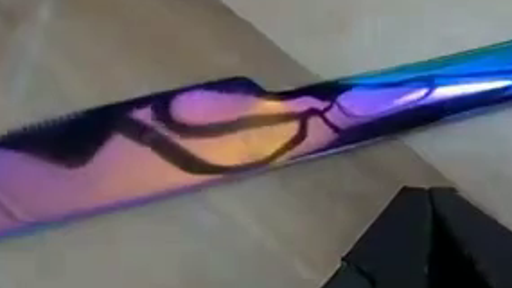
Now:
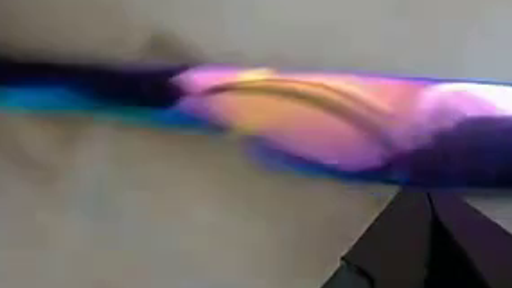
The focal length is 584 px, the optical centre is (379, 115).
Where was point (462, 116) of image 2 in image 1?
moved
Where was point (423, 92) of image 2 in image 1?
moved
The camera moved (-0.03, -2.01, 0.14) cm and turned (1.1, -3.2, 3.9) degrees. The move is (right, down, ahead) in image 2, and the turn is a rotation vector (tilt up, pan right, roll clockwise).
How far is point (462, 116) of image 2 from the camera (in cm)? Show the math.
In image 1: it moved, so can't triangulate
Estimated depth ≈ 10.4 cm
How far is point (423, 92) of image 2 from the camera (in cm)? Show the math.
In image 1: it moved, so can't triangulate
Estimated depth ≈ 10.6 cm
